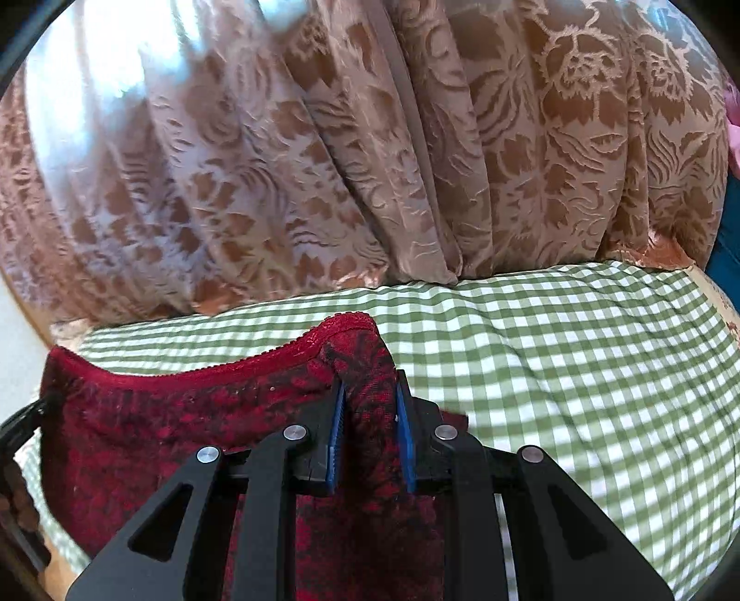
Question: How far from the camera would you say the surface at x=172, y=128 is, in inches? Answer in a sentence.
Answer: From the viewpoint of this photo, the surface at x=172, y=128 is 10 in away.

Question: Distance from the surface at x=172, y=128 to the surface at x=490, y=122, in inches? Answer in a sentence.
Answer: The distance of the surface at x=490, y=122 from the surface at x=172, y=128 is about 15 in.

Question: Which of the surface at x=490, y=122 and the surface at x=206, y=230 is at the greater distance from the camera? Answer in a sentence.
Answer: As for the surface at x=490, y=122 and the surface at x=206, y=230, the farther away is the surface at x=206, y=230.

Question: the depth at the surface at x=453, y=362, in inches? Answer in a sentence.
Answer: Seen from the camera, the surface at x=453, y=362 lies at a depth of 12 in.

